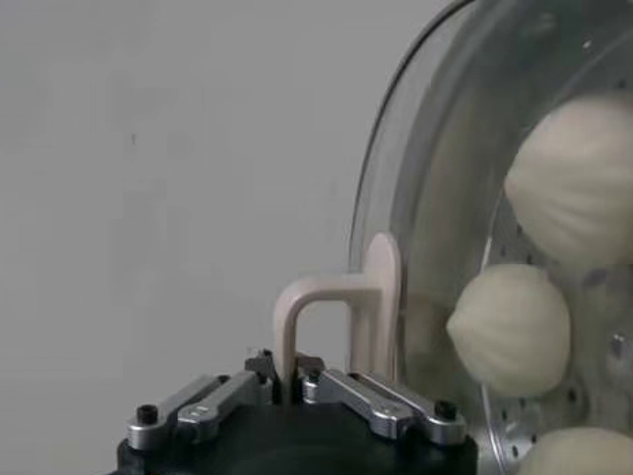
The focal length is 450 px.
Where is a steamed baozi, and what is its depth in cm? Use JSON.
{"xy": [507, 327], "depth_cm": 24.3}
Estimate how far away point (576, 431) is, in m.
0.201
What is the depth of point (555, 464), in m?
0.194
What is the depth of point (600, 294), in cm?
22.0
